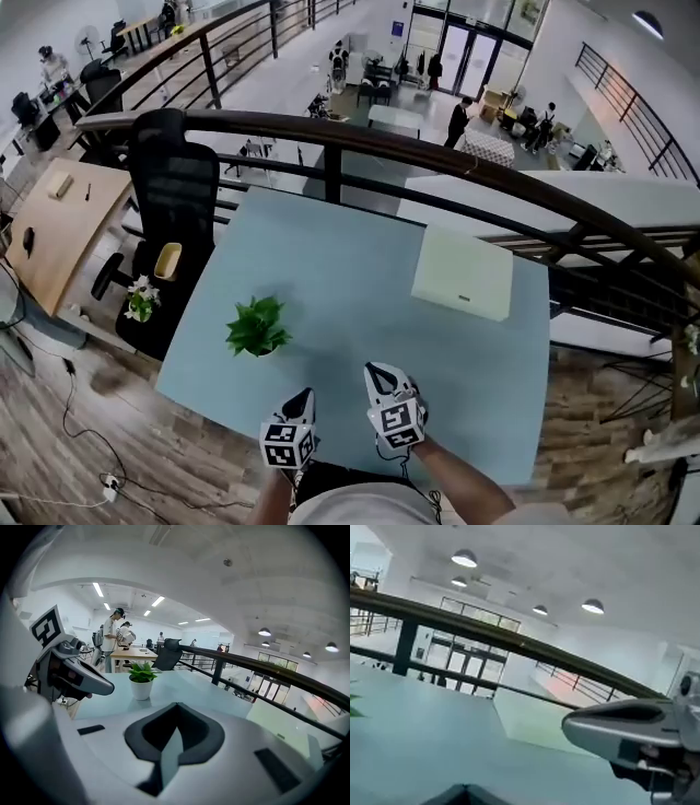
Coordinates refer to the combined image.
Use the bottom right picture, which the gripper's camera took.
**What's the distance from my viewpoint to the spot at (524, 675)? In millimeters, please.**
Its depth is about 8881 mm.

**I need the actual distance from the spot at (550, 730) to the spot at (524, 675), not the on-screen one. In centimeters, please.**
Somewhere around 834.7 cm.

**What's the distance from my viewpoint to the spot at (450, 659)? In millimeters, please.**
Approximately 8238 mm.

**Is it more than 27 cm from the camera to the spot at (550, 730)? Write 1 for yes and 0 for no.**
1

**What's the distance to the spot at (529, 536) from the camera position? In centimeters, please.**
Looks like 460.0 cm.

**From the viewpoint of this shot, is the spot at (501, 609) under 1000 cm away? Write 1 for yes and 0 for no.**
1

